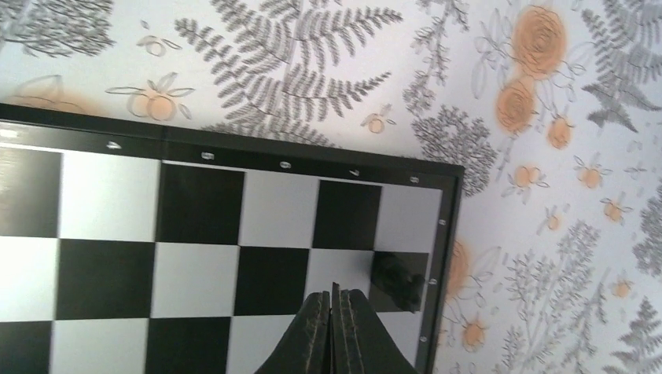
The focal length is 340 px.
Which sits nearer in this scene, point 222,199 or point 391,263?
point 222,199

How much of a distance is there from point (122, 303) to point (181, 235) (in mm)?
35

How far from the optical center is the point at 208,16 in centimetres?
14.4

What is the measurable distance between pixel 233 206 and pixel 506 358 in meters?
0.205

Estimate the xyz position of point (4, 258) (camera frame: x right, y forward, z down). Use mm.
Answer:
(-117, 120, 26)

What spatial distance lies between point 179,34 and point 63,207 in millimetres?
82

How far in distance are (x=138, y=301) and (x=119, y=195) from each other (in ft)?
0.142

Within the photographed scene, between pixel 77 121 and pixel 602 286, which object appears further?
pixel 602 286

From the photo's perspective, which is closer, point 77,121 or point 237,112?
point 77,121

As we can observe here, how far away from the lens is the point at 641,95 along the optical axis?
22.9 centimetres

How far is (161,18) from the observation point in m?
0.139

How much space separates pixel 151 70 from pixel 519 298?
0.245 m

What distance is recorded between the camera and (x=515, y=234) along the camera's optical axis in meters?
0.210

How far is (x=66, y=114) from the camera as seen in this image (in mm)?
122

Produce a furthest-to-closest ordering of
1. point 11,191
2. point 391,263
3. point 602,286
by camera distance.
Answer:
point 602,286 → point 391,263 → point 11,191

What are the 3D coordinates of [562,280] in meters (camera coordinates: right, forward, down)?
(0.158, 0.227, 0.064)

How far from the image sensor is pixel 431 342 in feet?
0.588

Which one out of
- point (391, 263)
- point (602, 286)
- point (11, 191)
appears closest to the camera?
point (11, 191)

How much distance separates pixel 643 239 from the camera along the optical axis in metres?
0.247

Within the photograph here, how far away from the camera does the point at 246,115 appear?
154mm

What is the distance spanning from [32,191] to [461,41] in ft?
0.672

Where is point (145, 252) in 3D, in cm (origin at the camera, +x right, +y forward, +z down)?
(-7.4, 13.3, 2.6)

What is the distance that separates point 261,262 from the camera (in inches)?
5.80
